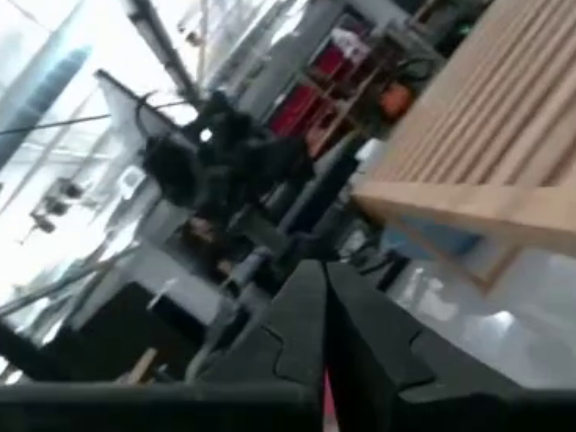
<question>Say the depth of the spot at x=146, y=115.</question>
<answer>Measured from the camera, the spot at x=146, y=115 is 102.1cm away.</answer>
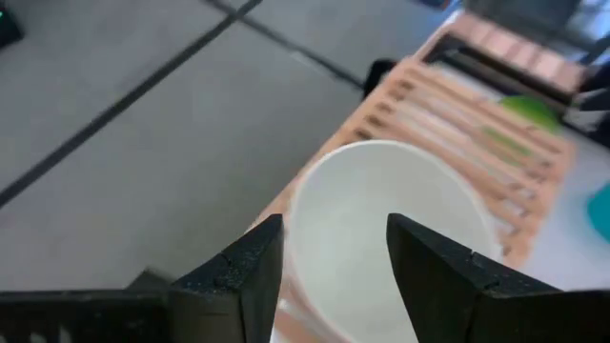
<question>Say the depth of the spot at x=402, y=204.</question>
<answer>Measured from the camera, the spot at x=402, y=204 is 26.4cm away.</answer>
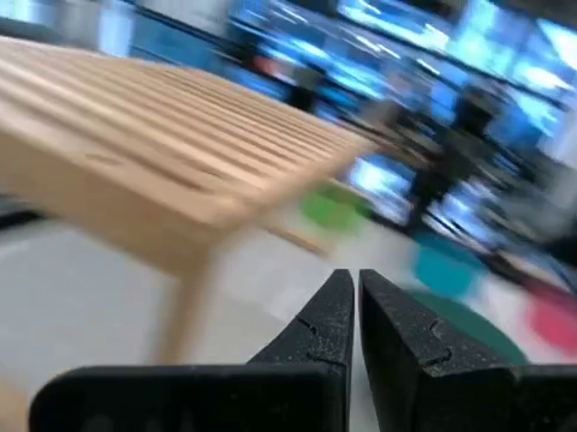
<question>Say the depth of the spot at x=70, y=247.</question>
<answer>Measured from the camera, the spot at x=70, y=247 is 40.9cm away.</answer>
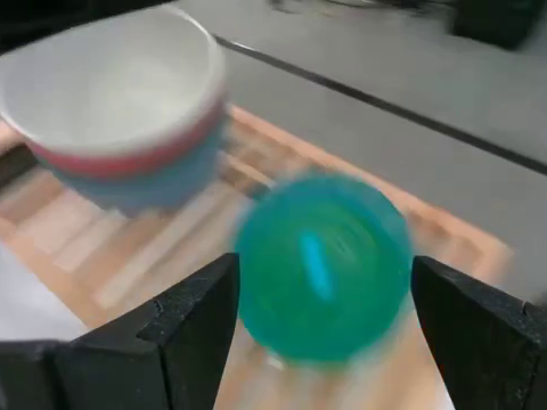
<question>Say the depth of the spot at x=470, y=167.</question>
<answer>Measured from the camera, the spot at x=470, y=167 is 147.7cm away.</answer>
